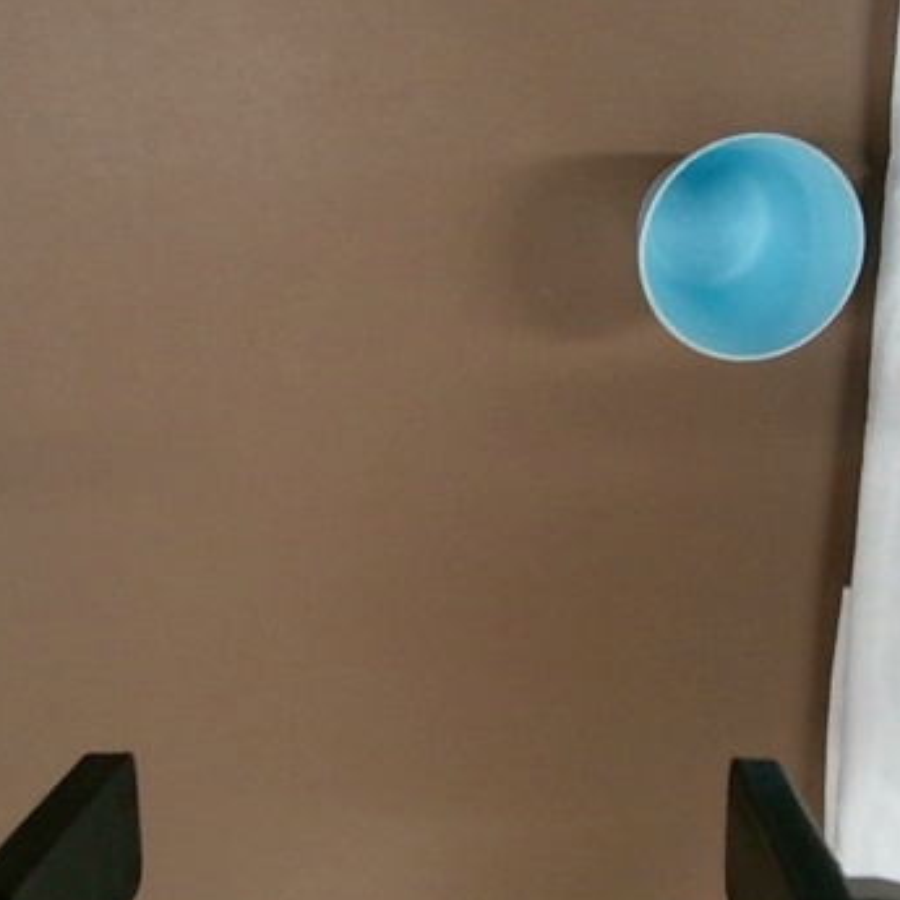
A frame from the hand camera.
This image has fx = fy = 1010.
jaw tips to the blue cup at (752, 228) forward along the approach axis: 26.7 cm
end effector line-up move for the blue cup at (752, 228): 11.6 cm to the right, then 12.8 cm up
